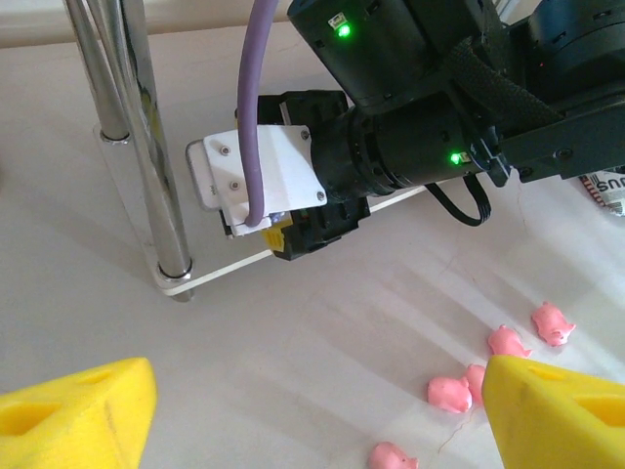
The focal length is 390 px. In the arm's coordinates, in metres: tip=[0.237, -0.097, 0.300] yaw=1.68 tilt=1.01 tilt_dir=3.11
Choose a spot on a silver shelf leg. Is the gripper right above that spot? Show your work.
Silver shelf leg: pixel (118, 19)
Where the gripper would land: (249, 442)
Gap right in the image ≈ -0.072 m
Gap up in the image ≈ 0.114 m
Image right, in the arm's axes = (cos(yaw), sin(yaw)) = (cos(1.68), sin(1.68)) = (-0.109, 0.994)
Image up, in the arm's axes = (-sin(yaw), cos(yaw)) = (-0.994, -0.109)
Move = gap right × image right + gap up × image up = -0.072 × (-0.109, 0.994) + 0.114 × (-0.994, -0.109) = (-0.105, -0.084) m
Goal = tip + move = (0.237, -0.097) + (-0.105, -0.084) = (0.132, -0.181) m
Distance to move = √((-0.105)² + (-0.084)²) = 0.134 m
Lined up (within 0.02 m)? 0.134 ≥ 0.02, so no
